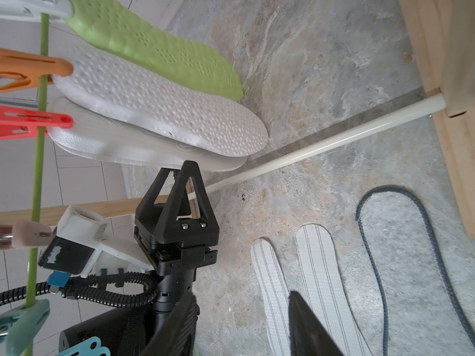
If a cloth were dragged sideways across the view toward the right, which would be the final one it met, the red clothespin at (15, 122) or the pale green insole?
the pale green insole
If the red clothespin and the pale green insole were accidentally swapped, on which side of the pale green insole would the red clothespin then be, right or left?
right
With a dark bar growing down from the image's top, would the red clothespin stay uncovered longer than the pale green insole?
yes
